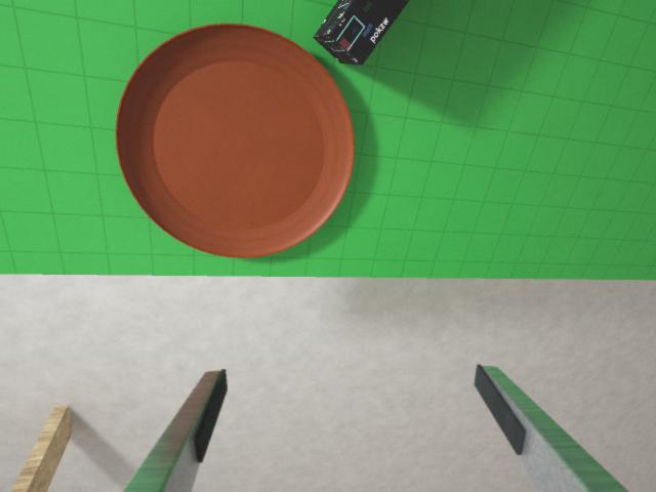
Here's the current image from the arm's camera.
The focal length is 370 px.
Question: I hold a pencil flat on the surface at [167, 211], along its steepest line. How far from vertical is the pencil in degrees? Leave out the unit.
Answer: 69

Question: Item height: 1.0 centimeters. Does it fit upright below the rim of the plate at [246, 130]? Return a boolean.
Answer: True

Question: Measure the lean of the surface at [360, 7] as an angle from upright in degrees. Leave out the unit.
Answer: 90

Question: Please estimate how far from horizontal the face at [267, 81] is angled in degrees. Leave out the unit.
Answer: 0

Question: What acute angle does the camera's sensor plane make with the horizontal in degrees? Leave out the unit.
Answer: 30

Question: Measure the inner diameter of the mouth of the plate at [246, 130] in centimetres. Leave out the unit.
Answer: 25.7

